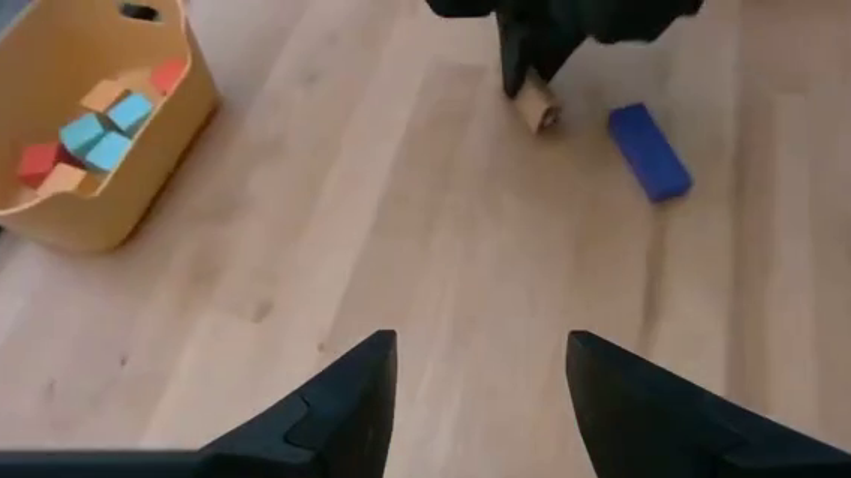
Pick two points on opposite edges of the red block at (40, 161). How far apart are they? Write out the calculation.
Physical size ≈ 3.8 cm
Edge pixels: (18, 176), (62, 148)
Size in pixels = √((62 − 18)² + (176 − 148)²) = 52 px
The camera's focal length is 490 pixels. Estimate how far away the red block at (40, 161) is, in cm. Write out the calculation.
Distance from the camera = focal length × physical size / size in pixels = 490 × 3.8 / 52 = 35.8 cm
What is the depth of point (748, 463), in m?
0.055
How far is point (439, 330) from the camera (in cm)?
30.7
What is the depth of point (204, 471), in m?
0.035
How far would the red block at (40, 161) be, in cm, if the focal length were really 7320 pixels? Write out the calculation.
Distance from the camera = focal length × physical size / size in pixels = 7320 × 3.8 / 52 = 534.9 cm
